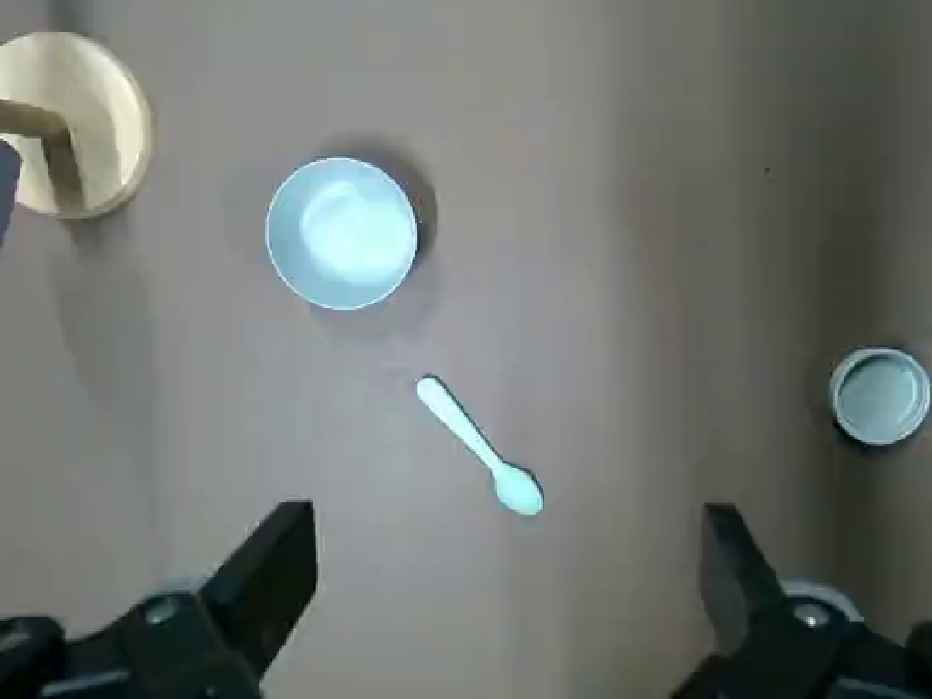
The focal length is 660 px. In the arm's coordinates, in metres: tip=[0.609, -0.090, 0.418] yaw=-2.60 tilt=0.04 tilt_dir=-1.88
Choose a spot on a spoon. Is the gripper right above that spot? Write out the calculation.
Spoon: at (480, 449)
Spot straight below the gripper: (533, 308)
Error right in the image ≈ -0.048 m
Error up in the image ≈ -0.126 m
Image right, in the arm's axes = (cos(yaw), sin(yaw)) = (cos(-2.60), sin(-2.60)) = (-0.857, -0.516)
Image up, in the arm's axes = (-sin(yaw), cos(yaw)) = (0.516, -0.857)
Move = error right · image right + error up · image up = -0.048 · (-0.857, -0.516) + (-0.126) · (0.516, -0.857) = (-0.024, 0.133) m
Goal = tip + move = (0.609, -0.090) + (-0.024, 0.133) = (0.585, 0.043) m
Length of the move = √((-0.024)² + 0.133²) = 0.135 m
Lined up (within 0.02 m)? 0.135 ≥ 0.02, so no
